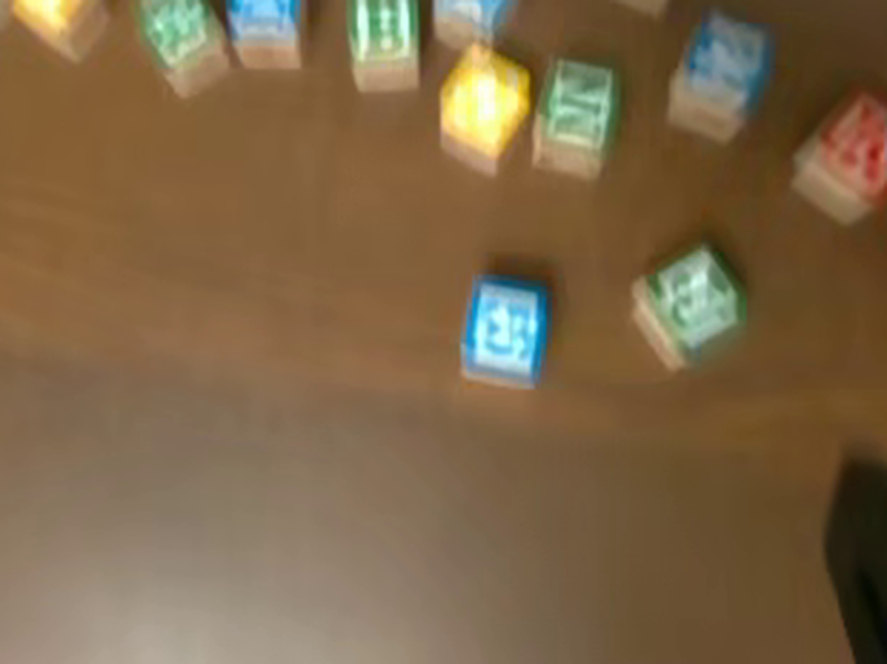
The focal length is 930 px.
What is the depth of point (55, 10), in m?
0.44
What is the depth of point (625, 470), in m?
0.38
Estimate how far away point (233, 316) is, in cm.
41.8
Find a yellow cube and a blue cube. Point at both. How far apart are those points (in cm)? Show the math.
Yellow cube: at (490, 84), depth ≈ 39.2 cm
Blue cube: at (510, 304), depth ≈ 37.4 cm
Gap in the image plane ≈ 9.1 cm
Depth gap = 39.2 - 37.4 = 1.8 cm
Total distance = sqrt(gap in the image plane^2 + depth gap^2) = sqrt(9.1^2 + 1.8^2) = 9.3 cm
